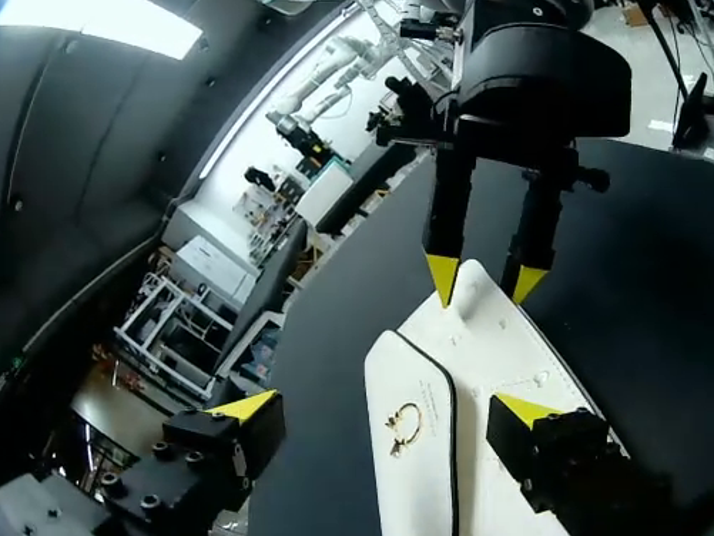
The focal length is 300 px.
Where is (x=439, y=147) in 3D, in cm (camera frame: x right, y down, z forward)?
(4.3, -6.5, 14.9)

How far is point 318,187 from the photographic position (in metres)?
1.613

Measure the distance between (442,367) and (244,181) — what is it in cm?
583.9

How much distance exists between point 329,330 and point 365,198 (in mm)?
1103

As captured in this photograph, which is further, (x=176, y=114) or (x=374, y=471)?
(x=176, y=114)

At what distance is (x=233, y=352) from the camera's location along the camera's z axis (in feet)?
5.207

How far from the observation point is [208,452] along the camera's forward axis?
0.203 ft

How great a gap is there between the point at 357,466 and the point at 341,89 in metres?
2.727

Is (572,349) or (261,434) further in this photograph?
(572,349)

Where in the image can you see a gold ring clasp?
(404, 425)

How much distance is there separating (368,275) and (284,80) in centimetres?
568.1

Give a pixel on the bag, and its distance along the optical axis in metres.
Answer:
(479, 483), 0.103 metres

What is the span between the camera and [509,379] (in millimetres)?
129

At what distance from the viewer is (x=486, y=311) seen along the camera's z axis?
0.175 m

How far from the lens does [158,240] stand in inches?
192.19

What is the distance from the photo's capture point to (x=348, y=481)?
0.240 metres

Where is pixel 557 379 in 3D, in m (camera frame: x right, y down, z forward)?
(0.088, 0.048, 0.104)

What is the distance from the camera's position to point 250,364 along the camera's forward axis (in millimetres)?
1717

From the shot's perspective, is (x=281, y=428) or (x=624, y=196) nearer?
(x=281, y=428)
